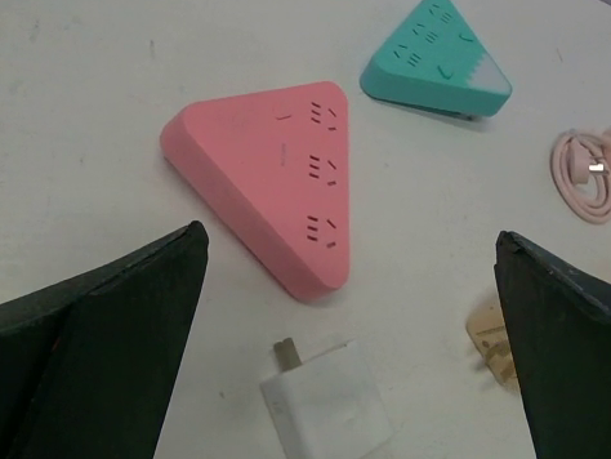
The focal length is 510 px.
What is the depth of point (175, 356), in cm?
12.7
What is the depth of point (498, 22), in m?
0.59
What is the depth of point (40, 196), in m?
0.26
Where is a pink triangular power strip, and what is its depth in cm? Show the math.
Position in the image: (263, 156)
Edges: (249, 95), (280, 283)
Apparent size = √((280 − 249)² + (283 − 95)²) = 191 px
True size ≈ 11.4 cm
Depth = focal length × true size / apparent size = 510 × 11.4 / 191 = 30.4 cm
